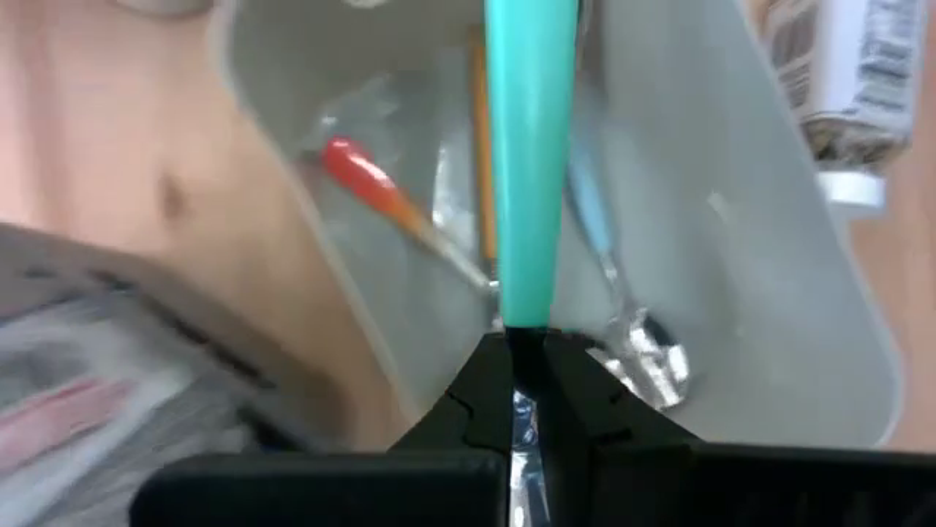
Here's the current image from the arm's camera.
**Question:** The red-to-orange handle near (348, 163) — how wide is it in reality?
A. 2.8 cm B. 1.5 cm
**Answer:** B

